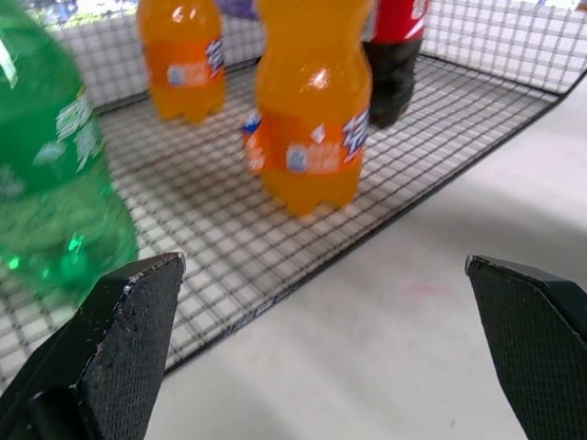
Prompt: Would you say pixel (391, 283) sits under 100 mm away from the camera?
Response: No.

Prompt: Would you say pixel (176, 147) sits under 100 mm away from the camera?
Response: No.

Prompt: Would you say pixel (161, 238) sits under 510 mm away from the camera?
Response: Yes.

Prompt: Would you say pixel (12, 83) sits under 200 mm away from the camera?
Response: Yes.

Prompt: Would you say pixel (180, 281) sits under 70 mm away from the camera?
Response: No.

Prompt: Would you say pixel (109, 341) sits under 34 mm away from the camera?
Response: No.

Prompt: I want to know how far pixel (391, 283) is from pixel (109, 341). Use a full sentence.
Response: The actual distance between pixel (391, 283) and pixel (109, 341) is close to 170 mm.

